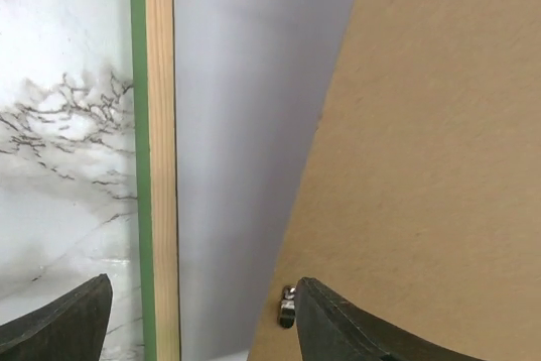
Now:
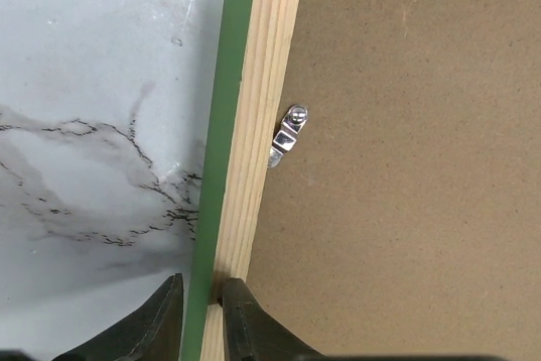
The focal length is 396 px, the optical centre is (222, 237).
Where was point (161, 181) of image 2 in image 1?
[2, 111]
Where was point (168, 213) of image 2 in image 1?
[13, 139]
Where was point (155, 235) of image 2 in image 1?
[6, 158]
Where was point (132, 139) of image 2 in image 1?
out of view
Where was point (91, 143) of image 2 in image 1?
out of view
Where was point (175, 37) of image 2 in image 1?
out of view
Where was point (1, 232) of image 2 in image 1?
out of view
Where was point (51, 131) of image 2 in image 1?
out of view
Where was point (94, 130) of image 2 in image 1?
out of view
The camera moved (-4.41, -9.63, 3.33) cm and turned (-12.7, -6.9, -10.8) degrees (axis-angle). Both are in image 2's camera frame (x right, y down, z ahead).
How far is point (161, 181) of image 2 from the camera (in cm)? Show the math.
Match in image 1: (2, 111)
Lens distortion: small
Corrected for the turn = (2, 111) rotated by (12.7, 6.9, 10.8) degrees = (77, -22)
Shift in y = -22 − 181 = -203 px
Pixels from centre = -22 − 237 = -259 px
Depth = (focal length × move down − pixels from centre × move ahead) ÷ shift = (396 × (-9.63) − (-259) × 3.33) ÷ (-203) = (-3813.48 − (-862.47)) ÷ (-203) = -2951.01 ÷ (-203) = 14.5 cm
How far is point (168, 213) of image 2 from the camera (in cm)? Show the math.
Match in image 1: (13, 139)
Lens distortion: small
Corrected for the turn = (13, 139) rotated by (12.7, 6.9, 10.8) degrees = (85, 11)
Shift in y = 11 − 213 = -202 px
Pixels from centre = 11 − 237 = -226 px
Depth = (focal length × move down − pixels from centre × move ahead) ÷ shift = (396 × (-9.63) − (-226) × 3.33) ÷ (-202) = (-3813.48 − (-752.58)) ÷ (-202) = -3060.9 ÷ (-202) = 15.2 cm
